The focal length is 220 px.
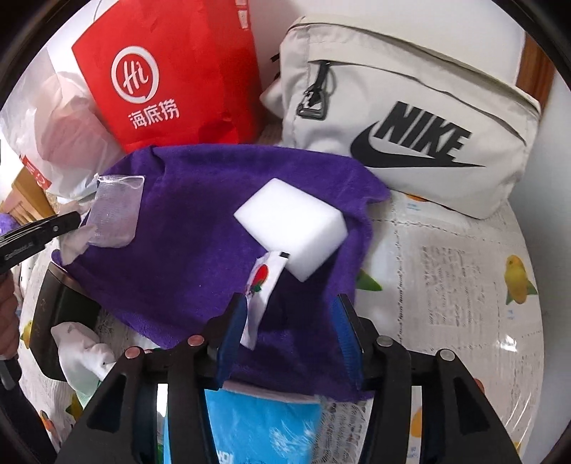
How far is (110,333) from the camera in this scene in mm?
160

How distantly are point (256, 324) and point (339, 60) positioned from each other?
22.7 centimetres

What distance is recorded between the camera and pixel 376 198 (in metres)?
0.168

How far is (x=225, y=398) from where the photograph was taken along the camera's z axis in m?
0.088

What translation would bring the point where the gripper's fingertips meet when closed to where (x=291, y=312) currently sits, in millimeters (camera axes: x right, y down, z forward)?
(-1, 16, 30)

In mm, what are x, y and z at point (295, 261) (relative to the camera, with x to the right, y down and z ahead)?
(3, 11, 136)

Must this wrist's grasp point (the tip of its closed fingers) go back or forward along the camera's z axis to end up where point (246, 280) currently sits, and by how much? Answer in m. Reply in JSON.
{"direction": "forward", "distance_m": 0.049}

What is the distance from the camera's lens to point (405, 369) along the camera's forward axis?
5.8 centimetres

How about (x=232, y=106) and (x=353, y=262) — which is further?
(x=232, y=106)

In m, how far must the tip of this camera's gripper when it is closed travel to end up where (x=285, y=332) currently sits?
0.039

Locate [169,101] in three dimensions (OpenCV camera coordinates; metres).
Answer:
(-0.141, -0.165, 0.189)

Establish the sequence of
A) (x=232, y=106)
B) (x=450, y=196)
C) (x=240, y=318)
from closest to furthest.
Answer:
(x=240, y=318), (x=450, y=196), (x=232, y=106)

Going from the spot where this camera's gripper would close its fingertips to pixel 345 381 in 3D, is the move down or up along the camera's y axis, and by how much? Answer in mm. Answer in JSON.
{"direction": "down", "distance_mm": 54}

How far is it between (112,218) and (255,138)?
225 millimetres

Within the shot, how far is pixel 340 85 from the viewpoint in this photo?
0.162 m

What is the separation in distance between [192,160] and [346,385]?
0.290 meters

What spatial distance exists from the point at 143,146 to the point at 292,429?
0.373m

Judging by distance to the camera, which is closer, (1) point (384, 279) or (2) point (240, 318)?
(2) point (240, 318)

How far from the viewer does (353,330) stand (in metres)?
0.084

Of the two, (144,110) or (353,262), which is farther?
(144,110)

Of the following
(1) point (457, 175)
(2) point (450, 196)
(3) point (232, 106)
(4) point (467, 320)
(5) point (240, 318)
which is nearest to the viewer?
(5) point (240, 318)

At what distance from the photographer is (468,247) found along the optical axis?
18.0cm

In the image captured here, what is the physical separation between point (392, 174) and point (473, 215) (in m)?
0.122

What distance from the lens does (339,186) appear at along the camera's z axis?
0.644 feet

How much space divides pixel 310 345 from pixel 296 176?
0.161 metres

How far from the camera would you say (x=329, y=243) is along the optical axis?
0.147 meters

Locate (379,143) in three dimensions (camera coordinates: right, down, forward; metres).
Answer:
(0.083, -0.092, 0.177)
